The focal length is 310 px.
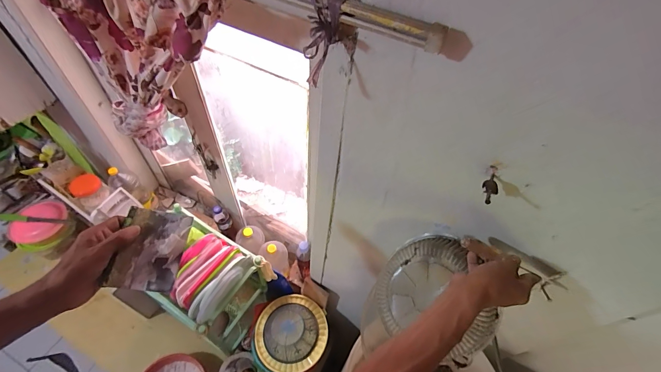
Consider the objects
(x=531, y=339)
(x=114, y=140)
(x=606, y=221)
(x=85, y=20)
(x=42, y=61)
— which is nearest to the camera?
(x=606, y=221)

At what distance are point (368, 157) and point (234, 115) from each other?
452 millimetres

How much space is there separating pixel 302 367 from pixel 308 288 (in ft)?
0.831

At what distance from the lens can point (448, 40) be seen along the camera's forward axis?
1.111 feet

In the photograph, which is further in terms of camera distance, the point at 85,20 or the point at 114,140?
the point at 114,140

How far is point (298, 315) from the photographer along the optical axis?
1.086 metres

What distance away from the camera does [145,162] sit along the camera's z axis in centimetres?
140.1

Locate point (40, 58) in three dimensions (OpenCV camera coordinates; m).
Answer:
(-0.939, -0.412, 1.006)

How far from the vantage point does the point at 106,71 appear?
2.351 feet

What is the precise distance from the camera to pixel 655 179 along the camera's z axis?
33.6cm

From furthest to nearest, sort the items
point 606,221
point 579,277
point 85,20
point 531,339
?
point 531,339 > point 85,20 > point 579,277 > point 606,221

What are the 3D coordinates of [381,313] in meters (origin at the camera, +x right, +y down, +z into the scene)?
(0.091, 0.229, 0.559)

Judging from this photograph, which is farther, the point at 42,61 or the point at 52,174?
the point at 52,174

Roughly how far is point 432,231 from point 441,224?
2.5 centimetres

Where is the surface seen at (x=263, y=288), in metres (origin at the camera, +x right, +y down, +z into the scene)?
(-0.259, 0.393, 1.189)

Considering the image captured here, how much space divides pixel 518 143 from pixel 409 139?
5.62 inches

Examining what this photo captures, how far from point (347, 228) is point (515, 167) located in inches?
16.20

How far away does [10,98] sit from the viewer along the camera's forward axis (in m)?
1.030

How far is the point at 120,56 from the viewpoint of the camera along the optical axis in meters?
0.671

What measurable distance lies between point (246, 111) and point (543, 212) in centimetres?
66.7

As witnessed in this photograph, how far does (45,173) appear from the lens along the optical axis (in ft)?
4.394

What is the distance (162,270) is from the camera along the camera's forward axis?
0.448 metres

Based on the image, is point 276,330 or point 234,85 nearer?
point 234,85
